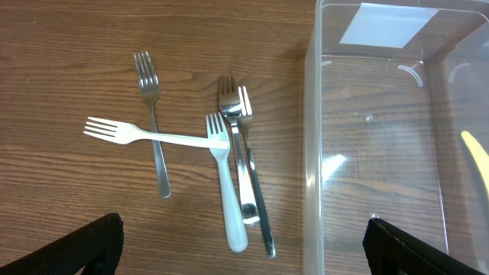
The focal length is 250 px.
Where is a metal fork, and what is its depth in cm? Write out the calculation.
Position in the image: (230, 104)
Edge pixels: (224, 77), (254, 225)
Size in the image = sqrt((254 - 224)^2 + (225 - 77)^2) = 151 px
Physical size: about 18.7 cm
Distance from the camera = focal length * physical size / size in the image = 250 * 18.7 / 151 = 31.0 cm
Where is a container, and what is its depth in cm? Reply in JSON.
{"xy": [396, 82], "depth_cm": 32.6}
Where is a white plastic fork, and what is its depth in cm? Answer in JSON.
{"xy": [118, 132], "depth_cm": 30.5}
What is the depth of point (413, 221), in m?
0.28
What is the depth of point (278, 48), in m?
0.34
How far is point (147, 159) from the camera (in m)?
0.30
